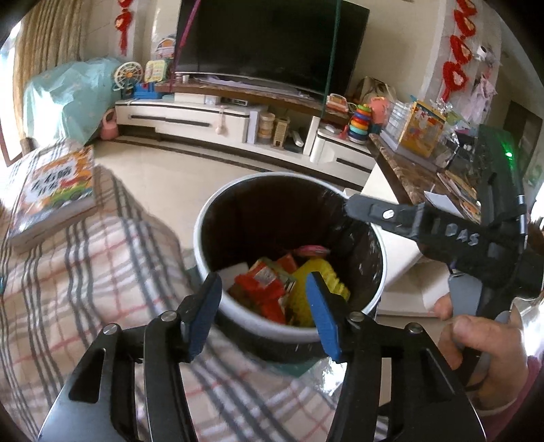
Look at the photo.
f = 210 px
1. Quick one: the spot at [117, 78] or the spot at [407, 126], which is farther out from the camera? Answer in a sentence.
From the camera's viewpoint, the farther of the spot at [407, 126] and the spot at [117, 78] is the spot at [117, 78].
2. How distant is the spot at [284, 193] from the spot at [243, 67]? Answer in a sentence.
As the crow flies, the spot at [243, 67] to the spot at [284, 193] is 1.251 metres.
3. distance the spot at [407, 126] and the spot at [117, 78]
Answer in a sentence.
A string stretched from the spot at [407, 126] to the spot at [117, 78] would measure 1.917 metres.
